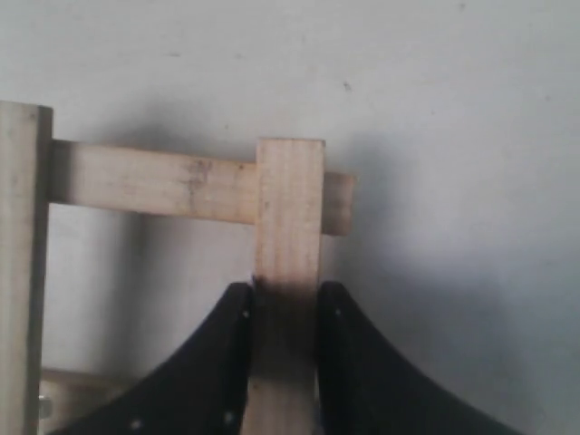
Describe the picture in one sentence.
Two dark gripper fingers are on either side of an upright wooden slat, part of a pale wooden frame on a light grey surface.
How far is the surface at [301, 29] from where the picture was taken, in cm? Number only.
15.0
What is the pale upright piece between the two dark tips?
A wooden slat
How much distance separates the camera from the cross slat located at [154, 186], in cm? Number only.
11.3
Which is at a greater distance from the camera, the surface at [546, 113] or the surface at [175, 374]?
surface at [546, 113]
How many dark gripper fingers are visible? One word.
Two
